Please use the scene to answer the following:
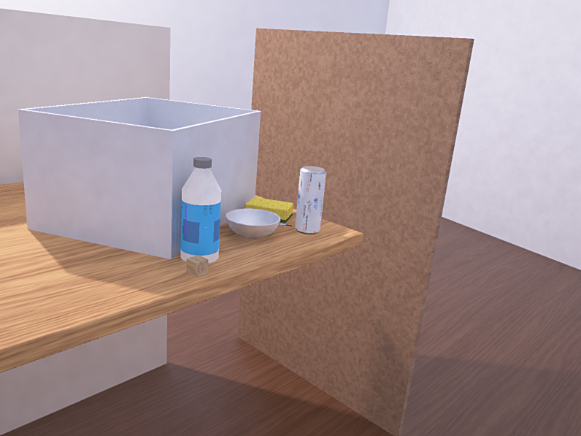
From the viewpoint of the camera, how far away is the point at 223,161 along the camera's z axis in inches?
39.94

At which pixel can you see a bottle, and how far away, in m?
[201,212], 0.835 m

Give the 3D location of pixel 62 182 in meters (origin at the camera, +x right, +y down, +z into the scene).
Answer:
(-0.401, -0.062, 0.894)

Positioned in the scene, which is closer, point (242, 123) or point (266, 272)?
point (266, 272)

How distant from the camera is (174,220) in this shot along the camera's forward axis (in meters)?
0.86

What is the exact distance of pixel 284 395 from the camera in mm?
1676

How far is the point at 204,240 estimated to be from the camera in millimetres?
852

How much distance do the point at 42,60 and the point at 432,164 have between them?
0.99 metres

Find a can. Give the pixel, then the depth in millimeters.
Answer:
(310, 199), 1024 millimeters

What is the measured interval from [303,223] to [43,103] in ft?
2.40

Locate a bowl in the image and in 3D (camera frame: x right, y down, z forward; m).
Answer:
(252, 219), at (-0.078, 0.003, 1.058)

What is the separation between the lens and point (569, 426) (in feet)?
5.42

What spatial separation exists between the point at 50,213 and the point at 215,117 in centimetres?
44.4

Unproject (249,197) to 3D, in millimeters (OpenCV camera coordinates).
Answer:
(-95, -48, 1198)

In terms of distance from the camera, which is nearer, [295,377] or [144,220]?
[144,220]

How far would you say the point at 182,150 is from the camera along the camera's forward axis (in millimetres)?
843

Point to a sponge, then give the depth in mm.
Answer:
(273, 207), 1110 mm

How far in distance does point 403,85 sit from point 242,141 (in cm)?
49.0

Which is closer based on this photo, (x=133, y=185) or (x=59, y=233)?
(x=133, y=185)

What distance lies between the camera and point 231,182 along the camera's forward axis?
107.0cm

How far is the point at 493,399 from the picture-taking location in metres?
1.75
